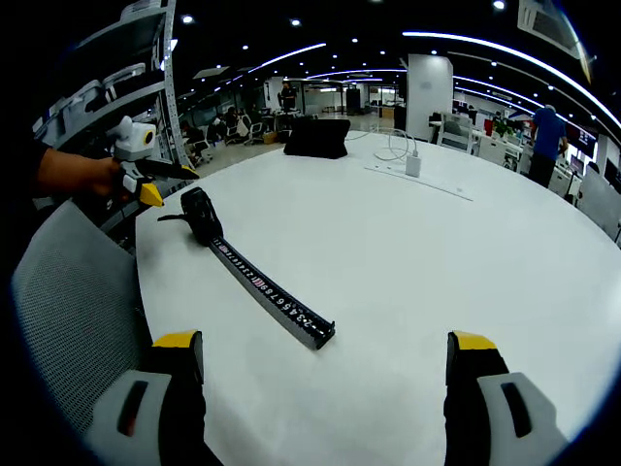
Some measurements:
Along the camera's viewing axis, the spot at column 309, row 415 is twelve centimetres out.
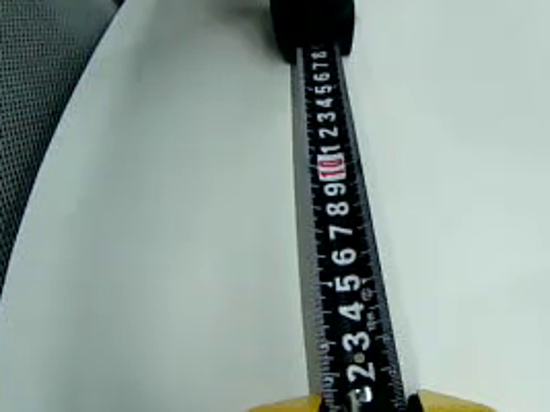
Along the camera's viewing axis, the spot at column 141, row 192 is twenty centimetres out.
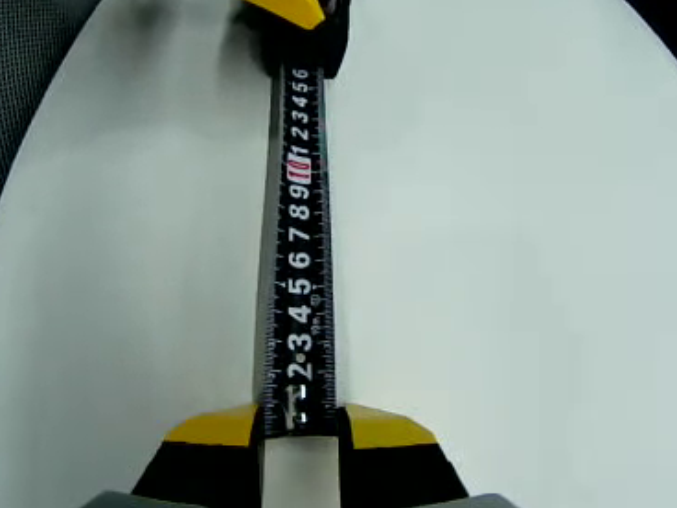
Along the camera's viewing axis, the spot at column 284, row 225 is fourteen centimetres out.
